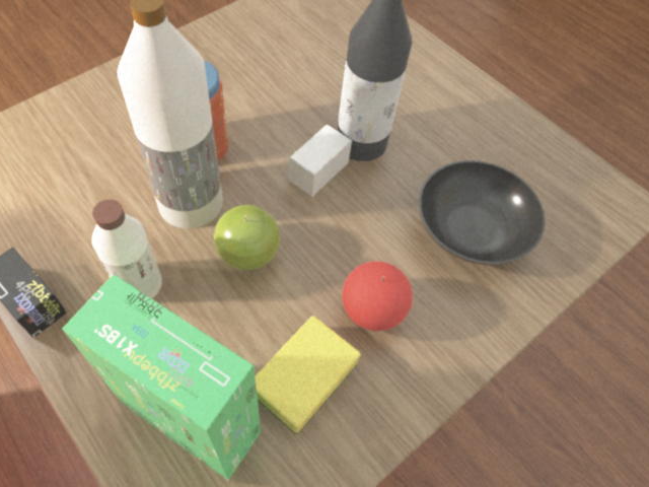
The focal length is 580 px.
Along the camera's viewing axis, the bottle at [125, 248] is sixty centimetres out.
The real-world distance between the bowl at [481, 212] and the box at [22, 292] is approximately fifty-nine centimetres.
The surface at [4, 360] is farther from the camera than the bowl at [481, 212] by fifty-one centimetres.
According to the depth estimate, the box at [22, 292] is sixty-four centimetres from the camera.
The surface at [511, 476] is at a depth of one hundred twenty-six centimetres.
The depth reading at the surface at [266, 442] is sixty-two centimetres.
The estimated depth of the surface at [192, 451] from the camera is fifty-nine centimetres.
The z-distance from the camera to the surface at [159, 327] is forty-five centimetres.
